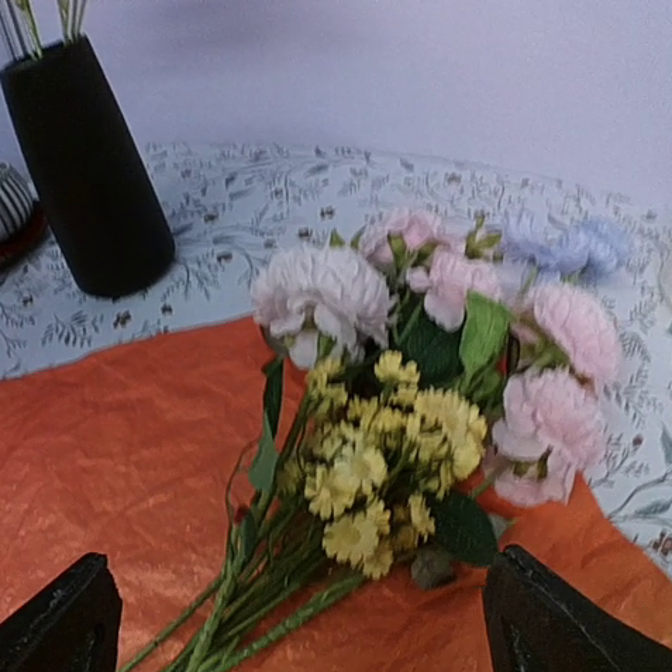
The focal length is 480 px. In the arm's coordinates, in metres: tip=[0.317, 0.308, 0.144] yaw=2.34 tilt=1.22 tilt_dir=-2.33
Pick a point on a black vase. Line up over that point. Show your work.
Black vase: at (82, 155)
Spot straight below the gripper: (343, 650)
Offset right in the image: about -0.154 m
Offset up in the image: about 0.284 m
Image right, in the arm's axes = (cos(yaw), sin(yaw)) = (cos(2.34), sin(2.34)) = (-0.696, 0.718)
Image up, in the arm's axes = (-sin(yaw), cos(yaw)) = (-0.718, -0.696)
Move = offset right * image right + offset up * image up = -0.154 * (-0.696, 0.718) + 0.284 * (-0.718, -0.696) = (-0.097, -0.308) m
Goal = tip + move = (0.317, 0.308) + (-0.097, -0.308) = (0.220, 0.000) m
Length of the move = sqrt((-0.097)^2 + (-0.308)^2) = 0.323 m
Already lined up (within 0.02 m)? 0.323 >= 0.02, so no
